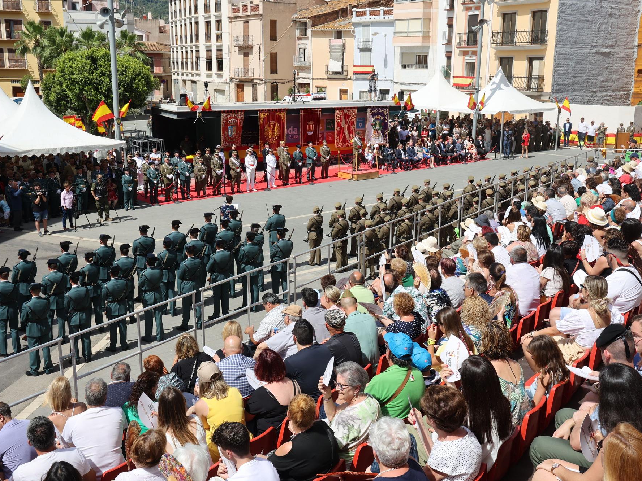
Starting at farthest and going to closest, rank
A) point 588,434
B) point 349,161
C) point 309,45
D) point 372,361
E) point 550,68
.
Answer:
1. point 309,45
2. point 550,68
3. point 349,161
4. point 372,361
5. point 588,434

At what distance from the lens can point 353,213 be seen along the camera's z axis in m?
14.4

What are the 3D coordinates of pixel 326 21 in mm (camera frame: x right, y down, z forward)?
(516, -19472, 56341)

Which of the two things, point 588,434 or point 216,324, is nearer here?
point 588,434

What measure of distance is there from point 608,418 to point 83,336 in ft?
26.4

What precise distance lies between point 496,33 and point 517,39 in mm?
1698

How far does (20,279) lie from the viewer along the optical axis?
10543 millimetres

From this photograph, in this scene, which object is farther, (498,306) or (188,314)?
(188,314)

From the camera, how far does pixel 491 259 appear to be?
7800mm

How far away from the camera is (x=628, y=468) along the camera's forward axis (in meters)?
3.30

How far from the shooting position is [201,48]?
66.1m

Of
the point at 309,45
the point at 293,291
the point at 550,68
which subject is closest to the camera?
the point at 293,291

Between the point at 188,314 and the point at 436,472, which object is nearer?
the point at 436,472

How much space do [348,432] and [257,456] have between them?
2.65ft

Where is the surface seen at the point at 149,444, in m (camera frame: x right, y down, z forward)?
(-1.18, 1.40, 4.37)

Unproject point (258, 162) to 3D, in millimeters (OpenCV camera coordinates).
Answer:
(-2490, -3110, 25276)

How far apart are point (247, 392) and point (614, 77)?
39.3m

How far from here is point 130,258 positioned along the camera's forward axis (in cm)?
1096

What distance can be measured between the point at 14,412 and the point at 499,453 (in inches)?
245

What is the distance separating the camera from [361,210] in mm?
14679

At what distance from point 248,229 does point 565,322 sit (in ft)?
37.9

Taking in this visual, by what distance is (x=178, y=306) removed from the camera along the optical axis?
11.9 m

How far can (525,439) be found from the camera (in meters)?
5.21
